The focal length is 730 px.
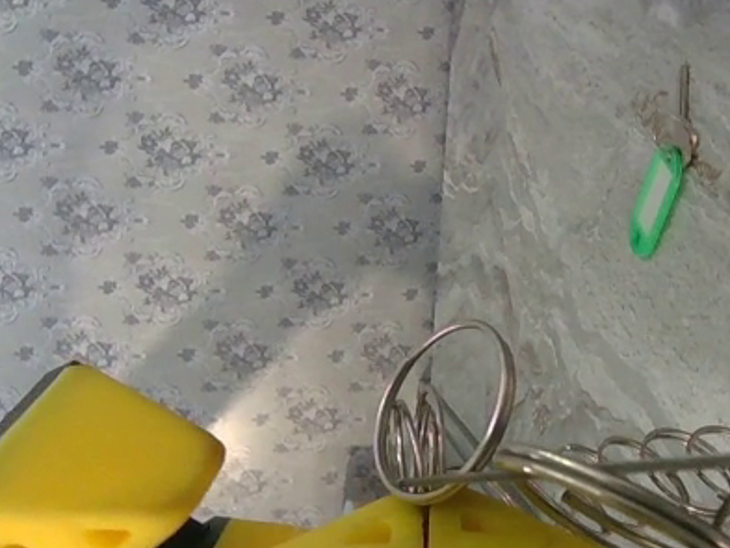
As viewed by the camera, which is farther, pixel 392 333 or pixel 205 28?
pixel 392 333

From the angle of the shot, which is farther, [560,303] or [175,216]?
[175,216]

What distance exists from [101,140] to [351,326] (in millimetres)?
261

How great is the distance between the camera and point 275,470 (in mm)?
668

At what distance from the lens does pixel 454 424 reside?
1.828 ft

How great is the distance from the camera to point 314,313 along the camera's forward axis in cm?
65.0

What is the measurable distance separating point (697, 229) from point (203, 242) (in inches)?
17.76

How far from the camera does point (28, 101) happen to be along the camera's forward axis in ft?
1.929

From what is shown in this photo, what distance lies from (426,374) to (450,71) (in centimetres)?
27.1

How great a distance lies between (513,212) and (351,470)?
0.339 m

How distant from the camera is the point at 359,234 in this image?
646 mm

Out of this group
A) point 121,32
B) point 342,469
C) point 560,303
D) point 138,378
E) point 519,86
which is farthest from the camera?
point 342,469

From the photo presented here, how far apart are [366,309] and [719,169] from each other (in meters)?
0.437

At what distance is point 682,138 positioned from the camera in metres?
0.264

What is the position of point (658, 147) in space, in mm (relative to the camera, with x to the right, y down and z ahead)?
(117, -50, 280)

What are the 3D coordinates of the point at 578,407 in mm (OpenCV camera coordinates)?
(104, 65, 347)

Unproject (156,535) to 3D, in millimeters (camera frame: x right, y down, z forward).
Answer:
(-30, 38, 109)

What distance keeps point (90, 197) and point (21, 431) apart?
0.526m

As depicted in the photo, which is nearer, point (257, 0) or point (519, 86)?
point (519, 86)

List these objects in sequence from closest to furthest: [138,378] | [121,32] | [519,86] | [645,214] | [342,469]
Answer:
1. [645,214]
2. [519,86]
3. [121,32]
4. [138,378]
5. [342,469]

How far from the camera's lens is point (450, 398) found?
0.570 metres

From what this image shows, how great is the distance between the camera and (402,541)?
0.077m

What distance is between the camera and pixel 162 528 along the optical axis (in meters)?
0.108
